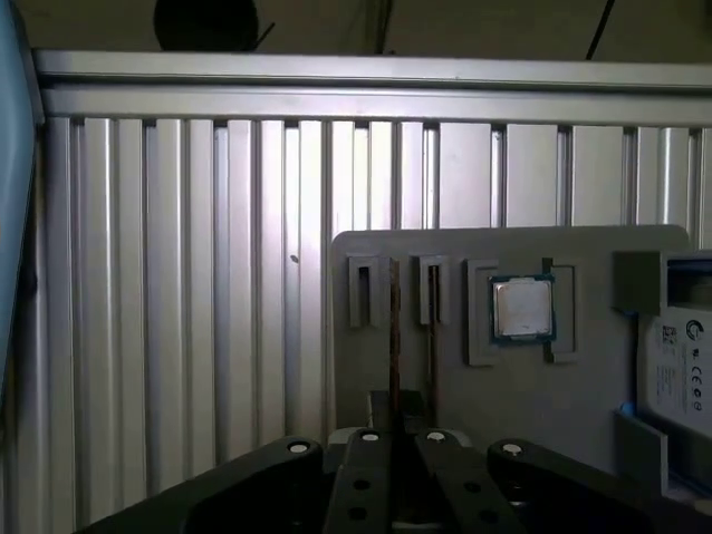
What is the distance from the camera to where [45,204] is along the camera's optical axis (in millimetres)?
243

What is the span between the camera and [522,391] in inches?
9.78

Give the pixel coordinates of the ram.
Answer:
(392,346)

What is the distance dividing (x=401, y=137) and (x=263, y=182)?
82mm

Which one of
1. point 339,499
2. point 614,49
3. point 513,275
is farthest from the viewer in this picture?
point 614,49

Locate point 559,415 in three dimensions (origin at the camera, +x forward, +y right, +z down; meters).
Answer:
(0.249, 0.117, 0.085)

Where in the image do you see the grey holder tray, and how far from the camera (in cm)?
(624, 446), 24.2 cm

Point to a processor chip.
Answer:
[522, 308]

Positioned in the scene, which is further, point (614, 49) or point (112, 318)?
point (614, 49)

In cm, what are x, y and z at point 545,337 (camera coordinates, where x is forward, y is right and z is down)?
(23.9, 10.3, 3.8)

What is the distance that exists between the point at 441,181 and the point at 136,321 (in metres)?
0.19

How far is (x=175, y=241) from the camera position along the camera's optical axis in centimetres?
24.7

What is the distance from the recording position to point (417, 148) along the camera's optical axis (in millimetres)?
251

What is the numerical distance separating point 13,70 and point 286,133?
133 mm

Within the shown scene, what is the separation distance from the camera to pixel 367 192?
0.25 m

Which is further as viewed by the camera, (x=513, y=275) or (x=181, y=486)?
(x=513, y=275)

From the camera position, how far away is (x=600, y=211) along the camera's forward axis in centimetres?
25.5

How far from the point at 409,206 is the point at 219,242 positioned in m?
0.11

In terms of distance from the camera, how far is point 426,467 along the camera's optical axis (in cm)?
9.9

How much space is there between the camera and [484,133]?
0.827 feet
